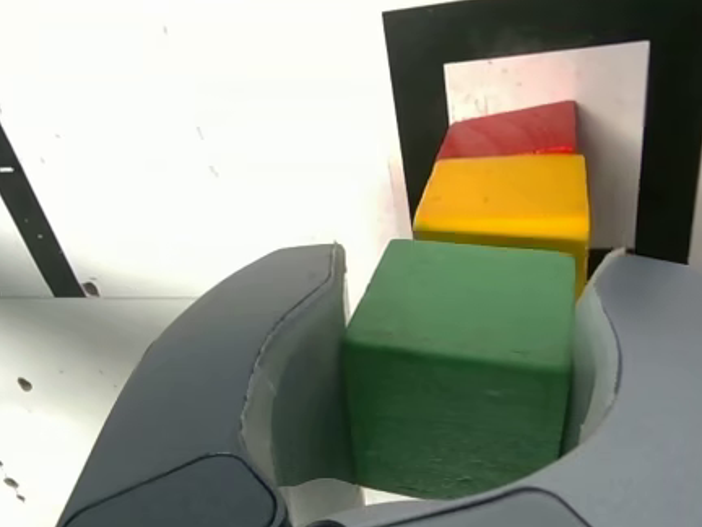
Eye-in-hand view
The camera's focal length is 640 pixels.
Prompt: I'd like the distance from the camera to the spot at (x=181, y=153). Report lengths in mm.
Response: 255 mm

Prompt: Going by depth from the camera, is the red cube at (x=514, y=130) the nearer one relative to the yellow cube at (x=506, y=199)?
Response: no

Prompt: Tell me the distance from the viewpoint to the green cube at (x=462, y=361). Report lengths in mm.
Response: 102 mm

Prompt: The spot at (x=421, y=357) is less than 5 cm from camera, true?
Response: no

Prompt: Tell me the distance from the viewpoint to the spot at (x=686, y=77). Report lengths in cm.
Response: 19.5 cm

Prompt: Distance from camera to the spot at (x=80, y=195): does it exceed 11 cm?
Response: yes

